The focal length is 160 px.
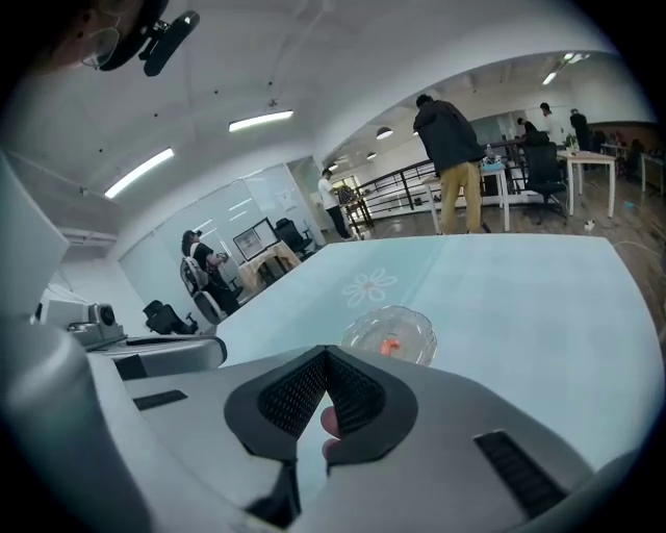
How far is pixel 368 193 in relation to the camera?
298.0 centimetres

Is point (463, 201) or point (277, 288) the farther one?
point (463, 201)

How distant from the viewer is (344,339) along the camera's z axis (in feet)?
0.891

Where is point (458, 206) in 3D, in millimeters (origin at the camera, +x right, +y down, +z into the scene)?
(2118, -1011, 2111)

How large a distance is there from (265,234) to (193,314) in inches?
91.48

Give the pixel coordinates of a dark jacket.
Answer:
[450,136]

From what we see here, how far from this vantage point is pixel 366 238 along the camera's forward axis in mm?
2954

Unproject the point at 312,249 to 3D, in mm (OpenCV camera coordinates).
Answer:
(-451, -436, 3794)

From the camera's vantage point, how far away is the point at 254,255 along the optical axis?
253.0 cm

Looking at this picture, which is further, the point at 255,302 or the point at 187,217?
the point at 187,217

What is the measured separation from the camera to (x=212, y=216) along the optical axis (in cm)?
263.7

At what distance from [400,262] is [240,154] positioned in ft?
12.972

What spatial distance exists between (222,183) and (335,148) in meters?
2.619

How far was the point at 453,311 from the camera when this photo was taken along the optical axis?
229 millimetres

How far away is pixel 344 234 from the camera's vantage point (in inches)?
133.55

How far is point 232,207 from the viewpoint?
281.7 cm

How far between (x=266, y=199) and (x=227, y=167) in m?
1.116

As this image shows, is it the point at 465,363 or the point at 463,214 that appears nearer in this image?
the point at 465,363
